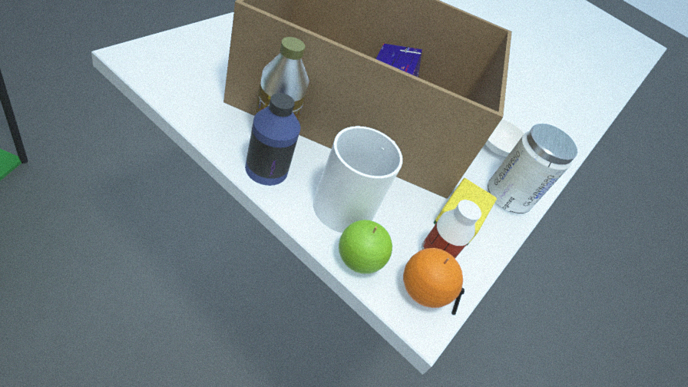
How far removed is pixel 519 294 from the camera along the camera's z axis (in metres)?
1.72

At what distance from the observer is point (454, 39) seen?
829 millimetres

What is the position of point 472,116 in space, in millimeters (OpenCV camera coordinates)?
(171, -102, 632)

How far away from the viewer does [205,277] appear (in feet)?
4.68

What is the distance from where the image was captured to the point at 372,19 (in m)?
0.85

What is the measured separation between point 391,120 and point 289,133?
0.515ft

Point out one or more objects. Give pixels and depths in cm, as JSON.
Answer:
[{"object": "jar", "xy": [532, 168], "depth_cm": 69.2}, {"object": "mug", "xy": [350, 186], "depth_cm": 57.7}, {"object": "bottle", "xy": [454, 229], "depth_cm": 58.6}]

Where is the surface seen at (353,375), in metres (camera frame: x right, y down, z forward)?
(0.027, 0.520, 1.360)

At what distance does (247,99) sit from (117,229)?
0.94m

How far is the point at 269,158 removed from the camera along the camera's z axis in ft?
2.03

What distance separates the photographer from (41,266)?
131.4 centimetres

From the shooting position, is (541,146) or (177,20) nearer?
(541,146)

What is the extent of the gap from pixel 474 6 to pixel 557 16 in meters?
0.29

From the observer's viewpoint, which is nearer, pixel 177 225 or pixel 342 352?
pixel 342 352

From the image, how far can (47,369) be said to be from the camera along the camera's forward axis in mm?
1158

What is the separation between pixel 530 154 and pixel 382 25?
0.36 m

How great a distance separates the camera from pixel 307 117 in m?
0.71

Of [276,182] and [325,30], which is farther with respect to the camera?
[325,30]
